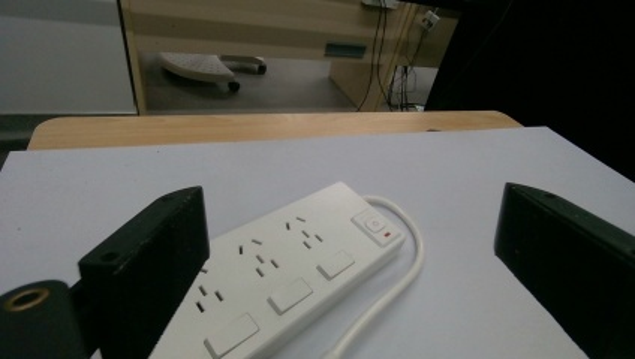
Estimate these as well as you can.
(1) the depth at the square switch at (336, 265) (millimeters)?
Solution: Its depth is about 241 mm.
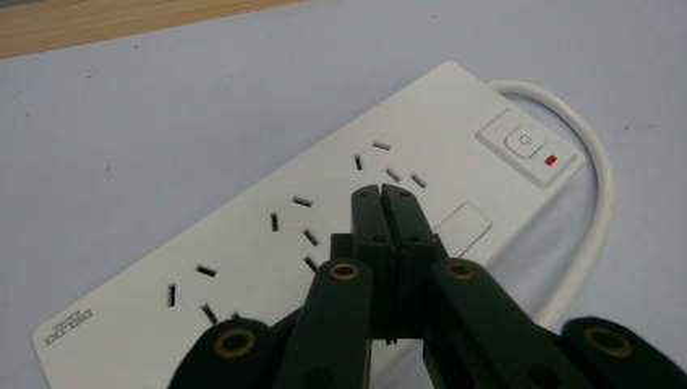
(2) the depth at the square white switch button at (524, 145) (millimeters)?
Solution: Its depth is about 157 mm.
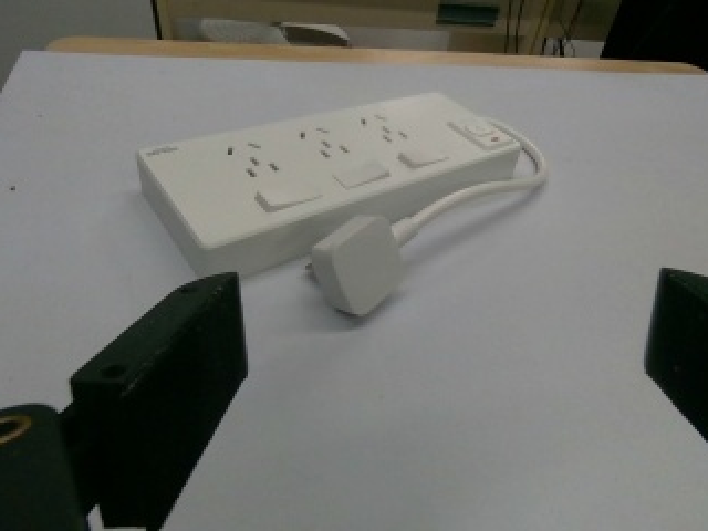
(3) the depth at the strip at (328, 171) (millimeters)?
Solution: Its depth is about 258 mm.
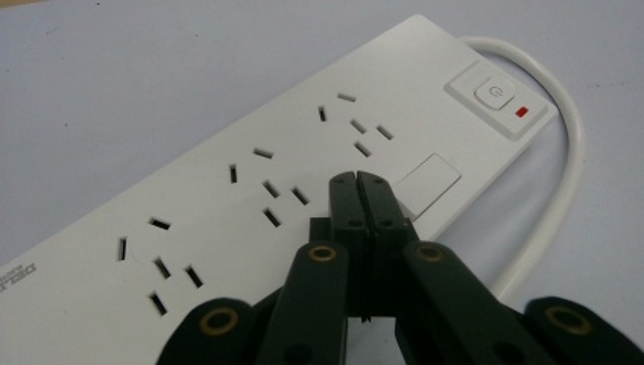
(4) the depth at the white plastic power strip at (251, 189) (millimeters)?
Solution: Its depth is about 121 mm.
